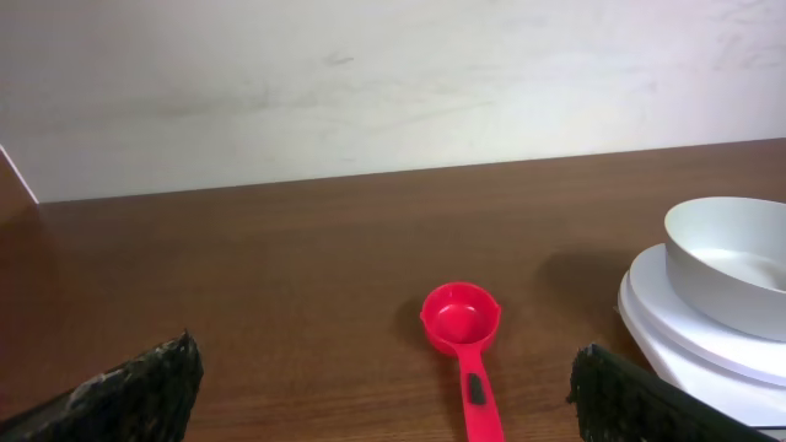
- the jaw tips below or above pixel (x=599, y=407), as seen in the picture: above
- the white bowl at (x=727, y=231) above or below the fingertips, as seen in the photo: above
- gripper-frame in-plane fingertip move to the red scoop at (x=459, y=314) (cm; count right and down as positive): 5, 14
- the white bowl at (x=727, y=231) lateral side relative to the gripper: right
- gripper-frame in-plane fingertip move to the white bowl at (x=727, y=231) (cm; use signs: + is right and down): 26, 7
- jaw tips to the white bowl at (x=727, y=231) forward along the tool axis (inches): 8
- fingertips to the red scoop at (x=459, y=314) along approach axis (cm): 19
